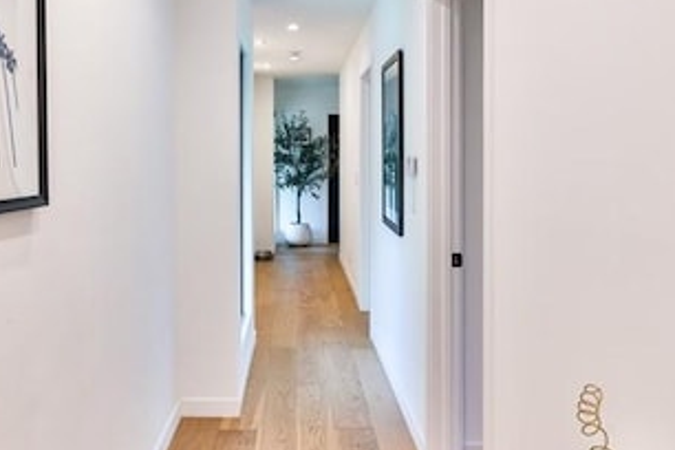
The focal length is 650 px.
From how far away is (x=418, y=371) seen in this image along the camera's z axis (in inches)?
122

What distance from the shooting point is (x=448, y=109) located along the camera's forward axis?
268cm

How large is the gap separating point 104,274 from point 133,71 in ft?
2.63

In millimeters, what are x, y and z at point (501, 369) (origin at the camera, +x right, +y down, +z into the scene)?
(457, 398, 1898)

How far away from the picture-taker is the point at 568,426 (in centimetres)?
144

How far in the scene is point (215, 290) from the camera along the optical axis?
337 cm

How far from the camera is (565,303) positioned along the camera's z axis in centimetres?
142

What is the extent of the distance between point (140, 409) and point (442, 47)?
191 cm

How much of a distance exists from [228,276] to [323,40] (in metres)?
3.18

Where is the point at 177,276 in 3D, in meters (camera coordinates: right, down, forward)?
(-0.83, 0.26, 3.32)

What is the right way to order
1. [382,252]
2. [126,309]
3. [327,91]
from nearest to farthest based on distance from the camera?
[126,309] < [382,252] < [327,91]

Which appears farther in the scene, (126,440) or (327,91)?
(327,91)

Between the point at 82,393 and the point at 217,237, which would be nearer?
the point at 82,393

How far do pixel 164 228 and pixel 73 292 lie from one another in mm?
1229

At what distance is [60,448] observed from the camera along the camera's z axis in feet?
5.65

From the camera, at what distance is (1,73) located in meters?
1.27

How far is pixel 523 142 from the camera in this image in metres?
1.65

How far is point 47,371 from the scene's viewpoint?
5.32 feet

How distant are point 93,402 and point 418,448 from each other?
159cm

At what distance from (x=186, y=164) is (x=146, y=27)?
0.89 meters

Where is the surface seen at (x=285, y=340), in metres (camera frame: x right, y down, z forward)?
(-0.39, 0.82, 4.80)

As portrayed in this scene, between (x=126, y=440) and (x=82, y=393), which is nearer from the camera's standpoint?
(x=82, y=393)

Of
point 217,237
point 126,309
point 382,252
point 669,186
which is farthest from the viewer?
point 382,252
